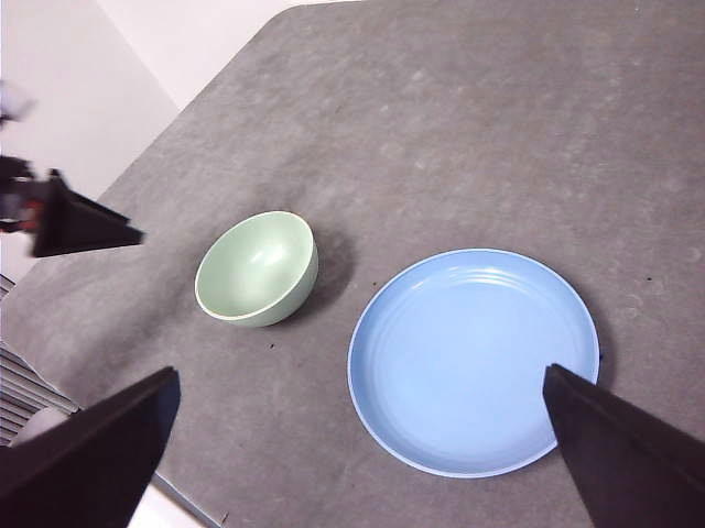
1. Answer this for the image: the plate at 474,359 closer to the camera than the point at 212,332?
Yes
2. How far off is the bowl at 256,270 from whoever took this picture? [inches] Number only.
22.8
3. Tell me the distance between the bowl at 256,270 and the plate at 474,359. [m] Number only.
0.280
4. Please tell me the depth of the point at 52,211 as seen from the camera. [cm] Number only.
39.8
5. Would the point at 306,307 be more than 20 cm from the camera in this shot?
Yes
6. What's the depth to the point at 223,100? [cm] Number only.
85.9
